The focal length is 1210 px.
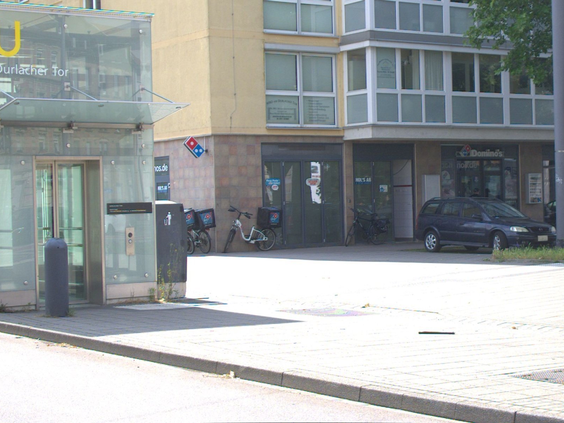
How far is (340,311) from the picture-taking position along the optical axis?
17.2m

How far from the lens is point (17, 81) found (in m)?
16.8

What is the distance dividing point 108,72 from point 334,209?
1879cm

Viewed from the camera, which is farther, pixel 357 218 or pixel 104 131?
pixel 357 218

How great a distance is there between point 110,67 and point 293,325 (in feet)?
17.1

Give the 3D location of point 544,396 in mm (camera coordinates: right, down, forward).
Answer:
(2020, 1412, 9259)

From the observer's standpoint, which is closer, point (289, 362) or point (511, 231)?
point (289, 362)

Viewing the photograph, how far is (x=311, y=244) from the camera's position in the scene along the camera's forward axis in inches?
1387

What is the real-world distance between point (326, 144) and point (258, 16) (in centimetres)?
430

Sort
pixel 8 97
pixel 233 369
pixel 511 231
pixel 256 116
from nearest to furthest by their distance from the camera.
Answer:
1. pixel 233 369
2. pixel 8 97
3. pixel 511 231
4. pixel 256 116

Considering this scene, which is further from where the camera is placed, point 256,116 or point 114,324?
point 256,116

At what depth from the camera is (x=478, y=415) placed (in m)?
8.50

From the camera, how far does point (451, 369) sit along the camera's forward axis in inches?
425

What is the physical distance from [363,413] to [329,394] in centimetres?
36

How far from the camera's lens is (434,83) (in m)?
36.1

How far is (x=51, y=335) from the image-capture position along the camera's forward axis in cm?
1383

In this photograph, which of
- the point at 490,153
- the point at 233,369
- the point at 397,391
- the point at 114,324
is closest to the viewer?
the point at 397,391

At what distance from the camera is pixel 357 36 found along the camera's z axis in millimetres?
35757

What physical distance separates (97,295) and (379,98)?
18.4 m

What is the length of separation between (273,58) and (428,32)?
4.93 metres

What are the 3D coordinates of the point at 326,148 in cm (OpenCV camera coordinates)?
(132, -185, 3564)

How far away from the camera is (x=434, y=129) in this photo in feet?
118

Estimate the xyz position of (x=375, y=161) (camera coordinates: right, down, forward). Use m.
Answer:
(2.86, -1.51, 36.70)
